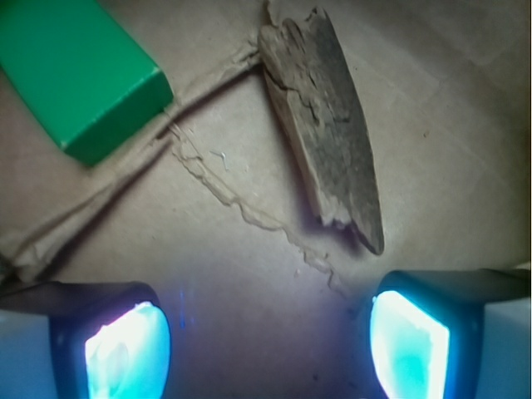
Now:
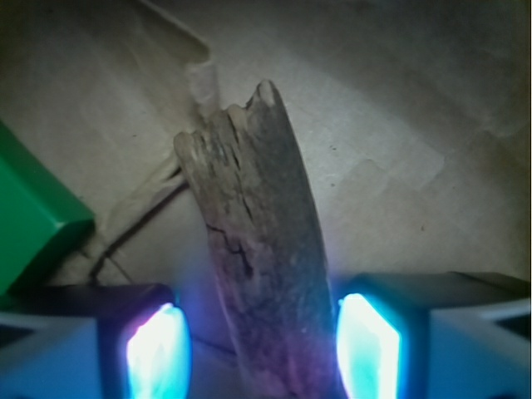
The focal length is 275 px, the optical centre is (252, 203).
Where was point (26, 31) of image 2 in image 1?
out of view
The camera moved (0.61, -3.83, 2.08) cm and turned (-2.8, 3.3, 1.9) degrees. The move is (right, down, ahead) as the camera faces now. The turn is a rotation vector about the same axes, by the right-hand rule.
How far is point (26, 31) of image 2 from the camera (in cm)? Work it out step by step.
In image 1: out of view, so can't triangulate
Depth by eye: about 5.5 cm
